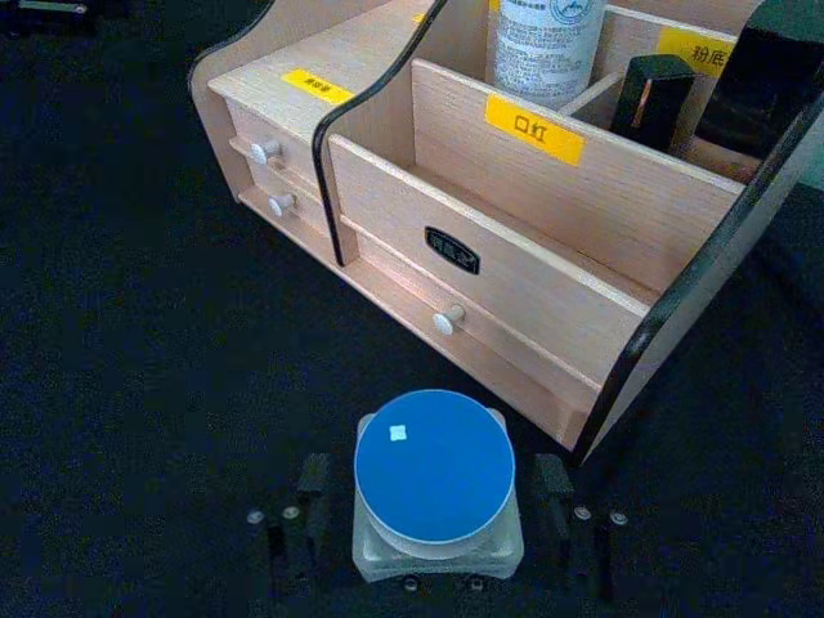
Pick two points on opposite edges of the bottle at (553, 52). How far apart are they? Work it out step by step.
Actual size ≈ 4.1 cm
Edge pixels: (497, 49), (593, 55)
Size in the image = √((593 - 497)² + (55 - 49)²) = 96 px
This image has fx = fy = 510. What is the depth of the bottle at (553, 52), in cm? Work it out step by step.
Depth = focal length × actual size / size in the image = 510 × 4.1 / 96 = 21.8 cm
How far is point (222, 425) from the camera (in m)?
0.24
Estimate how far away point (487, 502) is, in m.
0.16
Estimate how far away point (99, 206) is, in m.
0.36
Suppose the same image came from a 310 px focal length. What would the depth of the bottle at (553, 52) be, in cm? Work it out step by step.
Depth = focal length × actual size / size in the image = 310 × 4.1 / 96 = 13.2 cm
